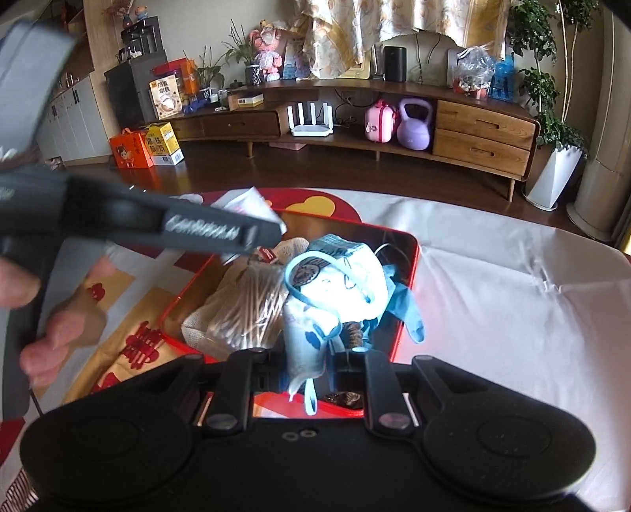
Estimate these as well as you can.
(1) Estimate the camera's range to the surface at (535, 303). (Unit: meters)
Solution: 0.26
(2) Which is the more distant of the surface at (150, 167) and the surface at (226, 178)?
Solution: surface at (150, 167)
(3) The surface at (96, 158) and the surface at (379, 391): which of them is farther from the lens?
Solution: surface at (96, 158)
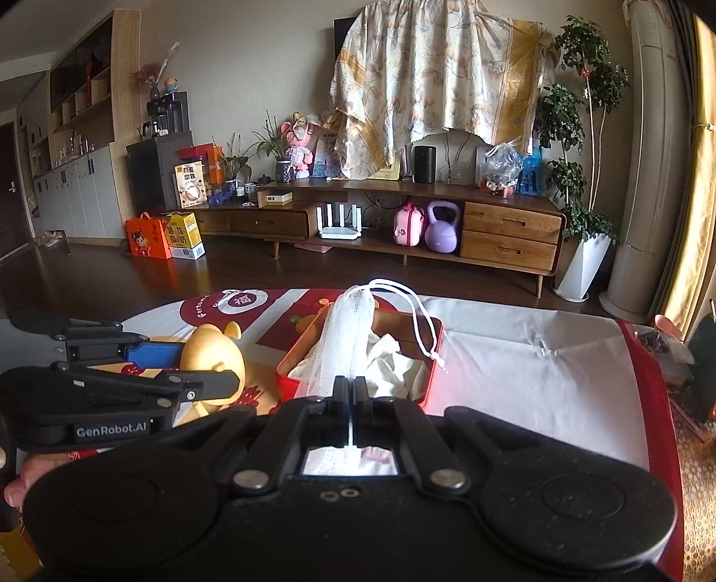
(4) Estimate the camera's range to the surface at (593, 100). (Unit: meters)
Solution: 1.04
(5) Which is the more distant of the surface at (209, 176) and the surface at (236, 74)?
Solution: surface at (209, 176)
